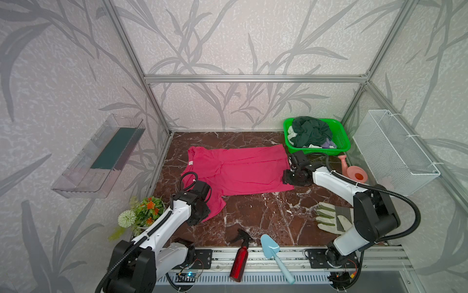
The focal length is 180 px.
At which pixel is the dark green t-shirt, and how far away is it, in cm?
(310, 130), 106.5 cm
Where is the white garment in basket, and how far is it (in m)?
(291, 134), 1.186 m
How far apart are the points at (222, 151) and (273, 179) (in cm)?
35.6
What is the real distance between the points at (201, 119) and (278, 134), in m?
0.53
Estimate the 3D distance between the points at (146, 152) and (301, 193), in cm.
89.6
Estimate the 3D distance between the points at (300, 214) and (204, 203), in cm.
46.5
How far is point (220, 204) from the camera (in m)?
0.90
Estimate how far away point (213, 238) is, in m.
0.81
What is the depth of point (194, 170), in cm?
102.9
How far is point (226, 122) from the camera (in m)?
1.24
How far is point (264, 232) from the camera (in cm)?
82.5
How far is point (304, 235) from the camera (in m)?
0.82
